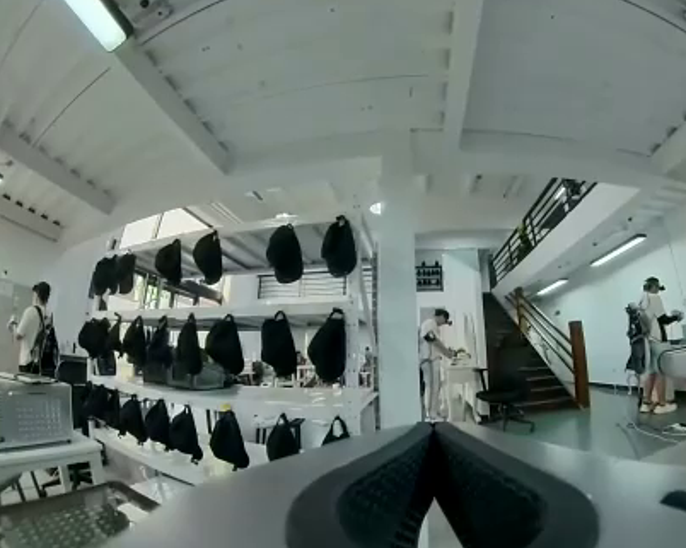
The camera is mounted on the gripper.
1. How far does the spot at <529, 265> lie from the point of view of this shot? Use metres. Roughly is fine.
4.15 metres
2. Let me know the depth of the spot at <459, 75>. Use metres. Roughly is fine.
1.20 metres
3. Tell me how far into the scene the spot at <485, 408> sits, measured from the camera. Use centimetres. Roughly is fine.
261 centimetres
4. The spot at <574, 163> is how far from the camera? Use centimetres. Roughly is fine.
143 centimetres
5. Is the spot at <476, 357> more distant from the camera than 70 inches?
yes
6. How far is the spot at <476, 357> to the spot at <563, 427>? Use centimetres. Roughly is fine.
140 centimetres
